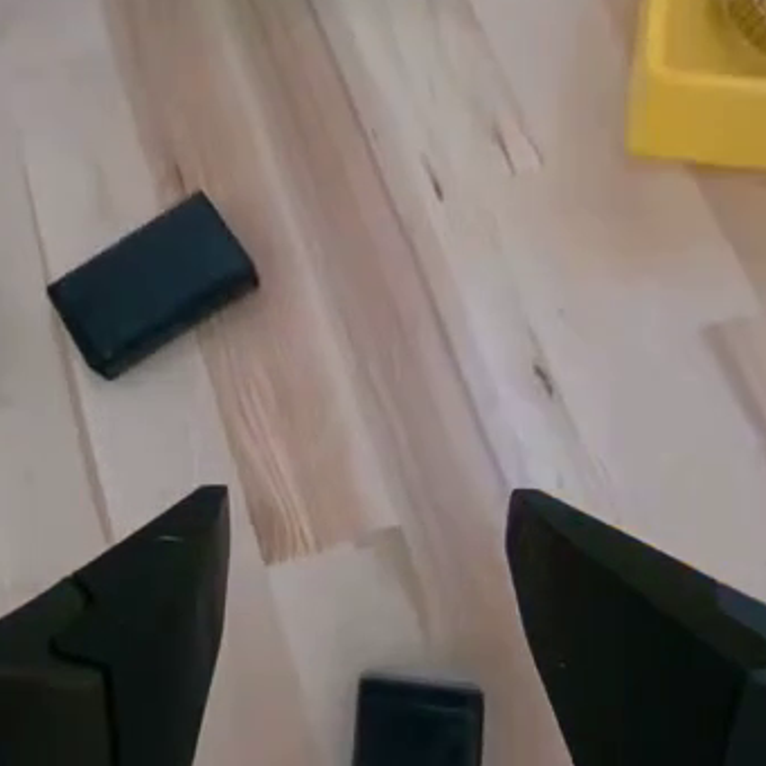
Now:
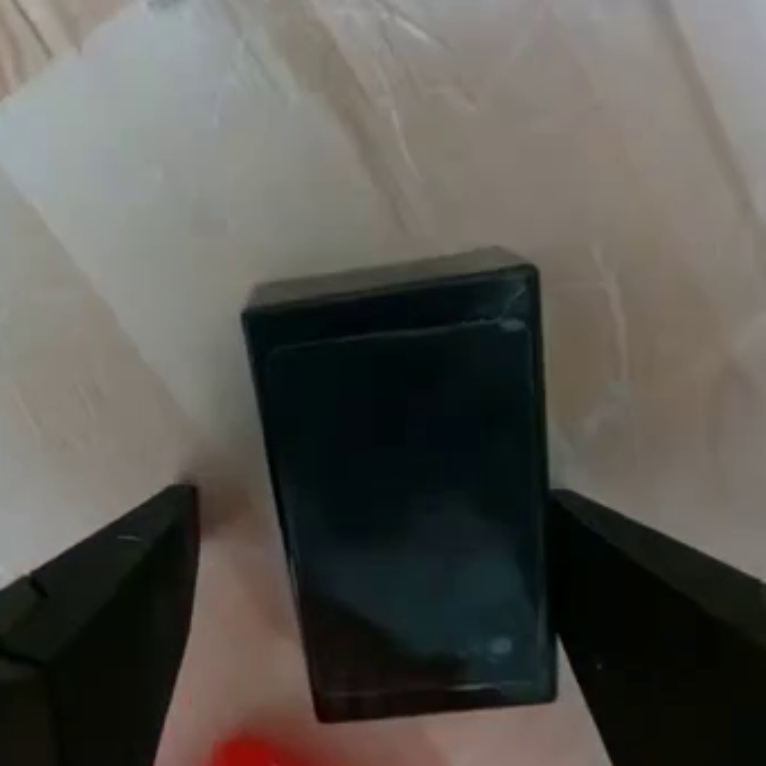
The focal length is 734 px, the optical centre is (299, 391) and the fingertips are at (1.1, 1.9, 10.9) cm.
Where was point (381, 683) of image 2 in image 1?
out of view
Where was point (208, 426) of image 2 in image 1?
[328, 714]
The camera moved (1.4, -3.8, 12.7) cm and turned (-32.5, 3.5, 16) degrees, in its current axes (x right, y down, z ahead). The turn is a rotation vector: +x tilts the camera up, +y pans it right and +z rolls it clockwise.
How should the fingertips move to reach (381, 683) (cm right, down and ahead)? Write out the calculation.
Match in image 1: out of view, so can't triangulate
Estimated depth ≈ 9.7 cm
Right of the camera = (x − centre x) × depth ÷ focal length = (381 − 299) × 9.7 ÷ 734 = 1.1 cm
Down from the camera = (y − centre y) × depth ÷ focal length = (683 − 391) × 9.7 ÷ 734 = 3.9 cm
From the fingertips = (right, down, depth) − fingertips = (1.1, 3.9, 9.7) − (1.1, 1.9, 10.9) = (0.0, 2.0, -1.2) cm
Between the fingers? maybe
